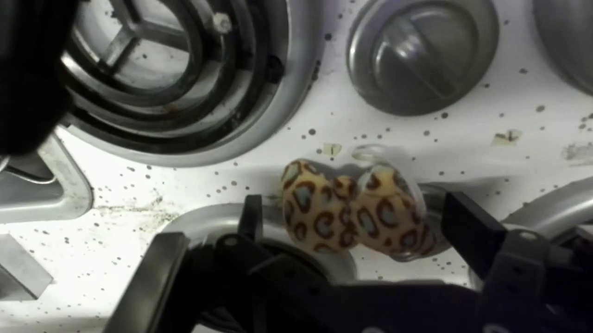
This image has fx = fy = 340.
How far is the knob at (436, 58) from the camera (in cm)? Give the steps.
Actual size ≈ 5.1 cm
Opposite edges: (347, 58), (493, 58)
Size in the image = 493 - 347 = 146 px
Distance from the camera = focal length · actual size / size in the image = 340 · 5.1 / 146 = 11.9 cm
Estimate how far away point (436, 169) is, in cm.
15.8
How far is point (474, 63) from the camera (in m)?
0.121
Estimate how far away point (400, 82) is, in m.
0.129
